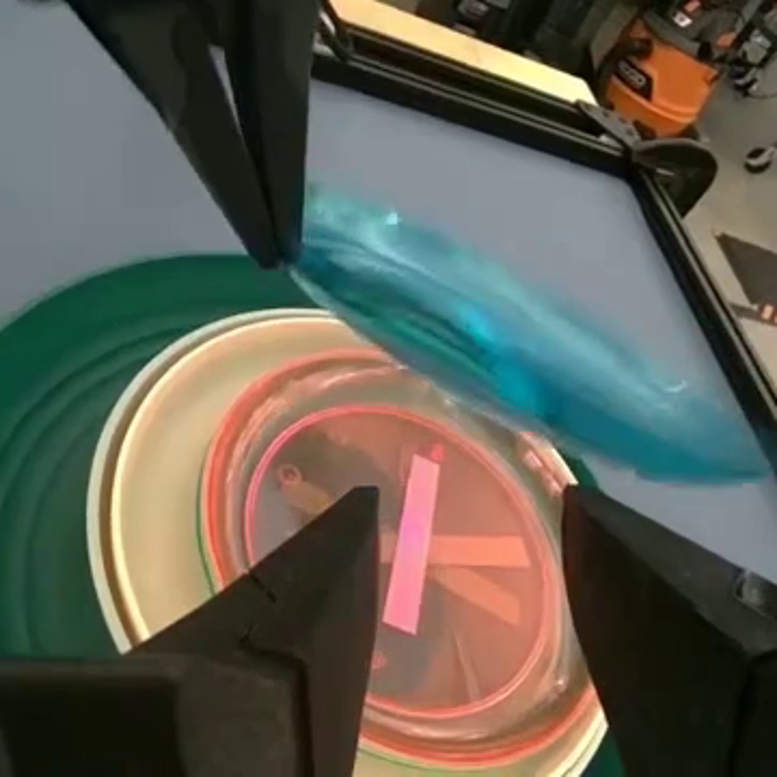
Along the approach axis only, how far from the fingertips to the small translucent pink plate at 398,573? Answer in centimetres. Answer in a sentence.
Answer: Only counting the approach direction, the small translucent pink plate at 398,573 is forward of the fingertip plane by 11.0 cm.
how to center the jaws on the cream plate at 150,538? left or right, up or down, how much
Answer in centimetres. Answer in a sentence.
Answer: The lateral and vertical move bringing the gripper in line with the cream plate at 150,538 is 8.1 cm to the left and 5.2 cm down.
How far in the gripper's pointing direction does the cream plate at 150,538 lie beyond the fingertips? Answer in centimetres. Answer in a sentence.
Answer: Ignoring sideways offset, the cream plate at 150,538 is ahead of the fingertips along the approach axis by 7.4 cm.
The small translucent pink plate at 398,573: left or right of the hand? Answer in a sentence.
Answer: In the photo, the small translucent pink plate at 398,573 is found to the left of the gripper.
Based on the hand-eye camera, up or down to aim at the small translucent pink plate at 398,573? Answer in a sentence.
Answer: To face the small translucent pink plate at 398,573 head-on, the arm should shift in its camera frame down.
